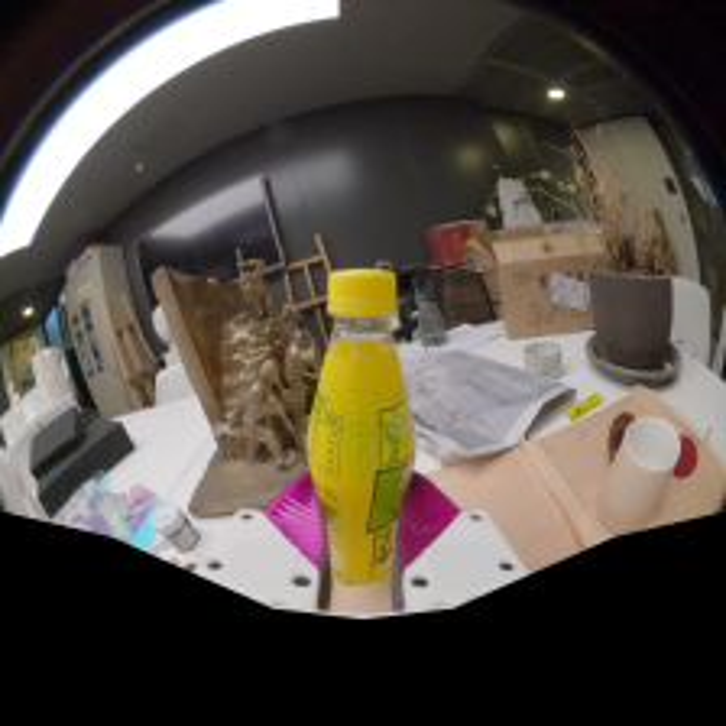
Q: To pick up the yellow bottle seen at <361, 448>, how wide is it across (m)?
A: 0.042 m
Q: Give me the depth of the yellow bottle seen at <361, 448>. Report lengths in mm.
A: The yellow bottle seen at <361, 448> sits about 105 mm away.
